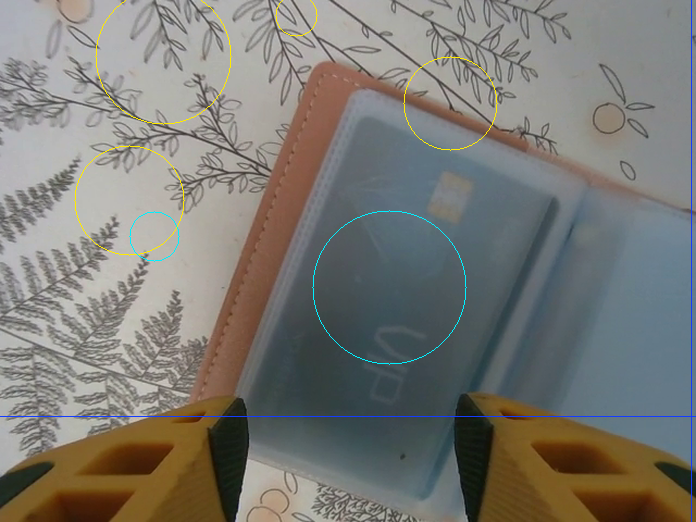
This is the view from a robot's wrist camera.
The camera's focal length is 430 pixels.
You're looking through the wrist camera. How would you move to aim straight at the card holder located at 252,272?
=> Left by 0.026 meters; up by 0.018 meters.
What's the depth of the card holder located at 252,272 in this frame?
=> 0.115 meters.
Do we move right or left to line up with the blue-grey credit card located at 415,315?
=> Right.
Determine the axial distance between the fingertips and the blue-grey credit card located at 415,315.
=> 0.024 meters.
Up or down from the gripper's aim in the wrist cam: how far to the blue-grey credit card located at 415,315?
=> Up by 0.010 meters.
